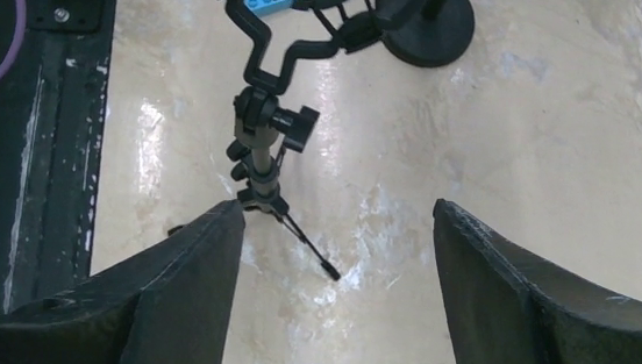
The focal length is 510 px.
Tell me the distance from the camera to the surface at [483, 29].
Answer:
550 millimetres
I want to know how far the surface at [546, 100] is from the camera.
Answer:
538 millimetres
Measured from the camera, is the surface at [15, 192] farther than the surface at [475, 61]? True or false?
Answer:
false
Between the surface at [475, 61] and the surface at [100, 155], how far is it?
Answer:
398 millimetres
how far away is the surface at [546, 100] from the surface at [9, 147]
Answer:
542 millimetres
